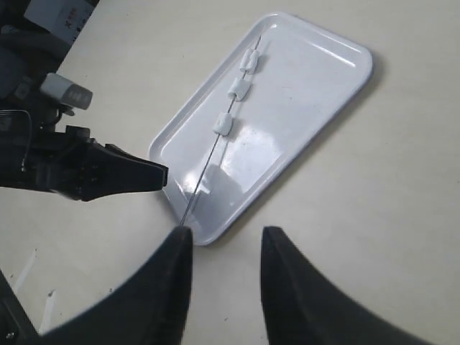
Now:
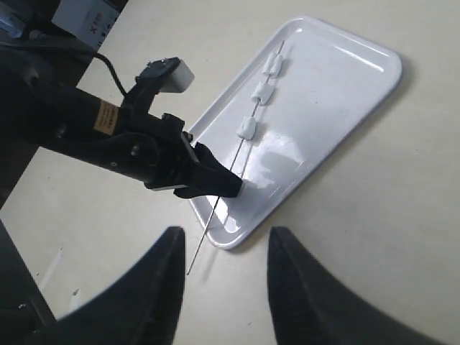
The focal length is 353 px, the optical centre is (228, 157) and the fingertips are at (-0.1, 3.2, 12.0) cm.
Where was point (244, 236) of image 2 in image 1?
[220, 232]
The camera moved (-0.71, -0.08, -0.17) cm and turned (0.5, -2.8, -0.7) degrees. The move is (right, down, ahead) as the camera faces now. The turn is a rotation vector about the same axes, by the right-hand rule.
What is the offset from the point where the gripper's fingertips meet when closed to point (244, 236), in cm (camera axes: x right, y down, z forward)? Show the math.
Same point in image 1: (220, 232)
Lens distortion: small
Without the rotation = (220, 232) rotated by (-0.5, 2.8, 0.7) degrees = (236, 235)
Shift in x = 236 - 244 = -8 px, too small to triangulate
Estimated depth ≈ 34.7 cm
Right of the camera = (x - centre x) × depth / focal length = (244 - 228) × 34.7 / 353 = 1.6 cm
Down from the camera = (y - centre y) × depth / focal length = (236 - 157) × 34.7 / 353 = 7.8 cm
Offset = (right, down, depth) - fingertips = (1.6, 7.8, 34.7) - (-0.1, 3.2, 12.0) = (1.7, 4.6, 22.7) cm
Between the fingers? no
